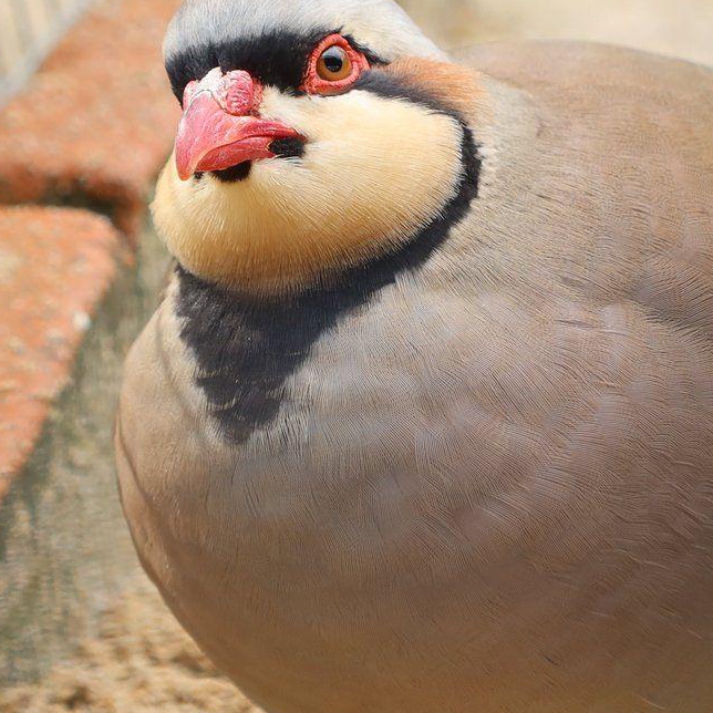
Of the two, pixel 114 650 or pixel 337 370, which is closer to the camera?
pixel 337 370

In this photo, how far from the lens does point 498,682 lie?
64.2 inches

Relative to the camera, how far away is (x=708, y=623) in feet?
5.42

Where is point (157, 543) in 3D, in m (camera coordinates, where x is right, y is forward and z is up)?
(-0.21, 1.76, -0.20)

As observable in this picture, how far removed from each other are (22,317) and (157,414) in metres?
1.03

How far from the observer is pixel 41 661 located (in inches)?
101

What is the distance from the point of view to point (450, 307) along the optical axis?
157cm

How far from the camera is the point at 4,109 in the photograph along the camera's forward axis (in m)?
3.13

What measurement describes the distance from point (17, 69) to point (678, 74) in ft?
6.55

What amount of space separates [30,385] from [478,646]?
1.17m

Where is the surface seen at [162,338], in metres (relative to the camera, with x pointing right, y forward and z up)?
(-0.20, 1.73, 0.02)

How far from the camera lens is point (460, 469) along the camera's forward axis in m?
1.54

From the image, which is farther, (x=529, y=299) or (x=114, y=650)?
(x=114, y=650)

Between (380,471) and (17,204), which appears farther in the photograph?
(17,204)

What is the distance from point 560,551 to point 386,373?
0.24 metres

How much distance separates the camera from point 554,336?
1580mm

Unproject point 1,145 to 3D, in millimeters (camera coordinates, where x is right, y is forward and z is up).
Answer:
(-638, 3013, 378)

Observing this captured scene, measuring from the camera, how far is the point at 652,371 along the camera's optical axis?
160 centimetres

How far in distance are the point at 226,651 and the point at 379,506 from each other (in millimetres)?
322

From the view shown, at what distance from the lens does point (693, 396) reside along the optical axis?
5.31ft

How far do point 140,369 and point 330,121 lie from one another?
15.0 inches
